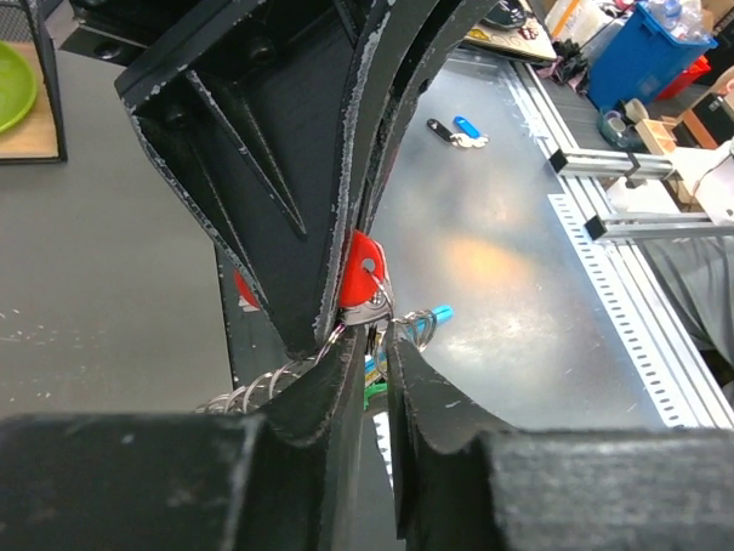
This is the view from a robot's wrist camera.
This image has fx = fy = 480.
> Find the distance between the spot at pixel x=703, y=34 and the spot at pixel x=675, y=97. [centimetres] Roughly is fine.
Approx. 65 cm
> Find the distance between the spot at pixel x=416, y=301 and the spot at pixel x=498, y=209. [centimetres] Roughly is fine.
Approx. 21 cm
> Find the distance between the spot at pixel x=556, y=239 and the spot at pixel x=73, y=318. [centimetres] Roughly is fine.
Approx. 57 cm
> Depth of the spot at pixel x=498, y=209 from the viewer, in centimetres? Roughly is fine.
Approx. 63 cm
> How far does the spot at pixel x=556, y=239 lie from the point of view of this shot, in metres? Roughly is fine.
Approx. 0.64 m
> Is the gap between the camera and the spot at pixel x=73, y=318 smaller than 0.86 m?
Yes
